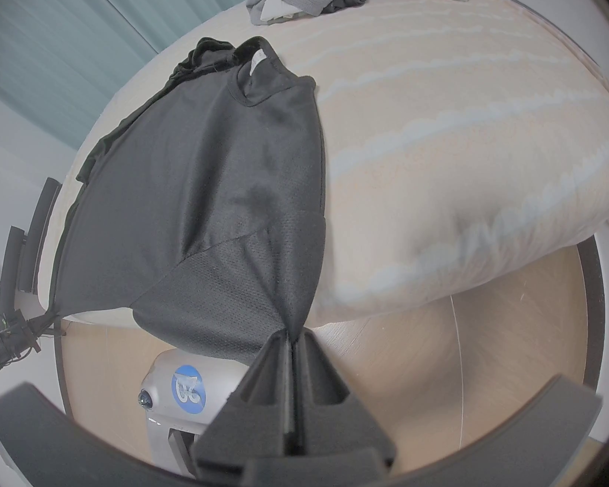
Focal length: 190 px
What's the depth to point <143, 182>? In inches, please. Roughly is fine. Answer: 7 in
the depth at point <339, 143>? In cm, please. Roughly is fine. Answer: 12 cm
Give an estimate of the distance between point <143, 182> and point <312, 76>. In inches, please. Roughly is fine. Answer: 9 in
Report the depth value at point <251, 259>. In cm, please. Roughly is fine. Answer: 11 cm
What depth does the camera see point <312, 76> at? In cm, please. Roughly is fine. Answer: 14 cm
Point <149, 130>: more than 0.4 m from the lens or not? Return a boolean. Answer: false
